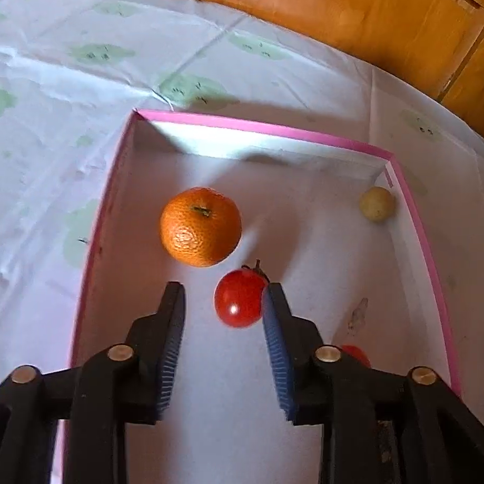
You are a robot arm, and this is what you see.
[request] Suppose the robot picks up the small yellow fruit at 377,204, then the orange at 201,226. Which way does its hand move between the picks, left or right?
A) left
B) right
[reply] A) left
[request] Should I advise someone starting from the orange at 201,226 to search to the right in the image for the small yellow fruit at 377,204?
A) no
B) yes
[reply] B) yes
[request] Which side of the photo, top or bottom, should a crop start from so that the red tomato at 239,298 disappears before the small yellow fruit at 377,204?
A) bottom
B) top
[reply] A) bottom
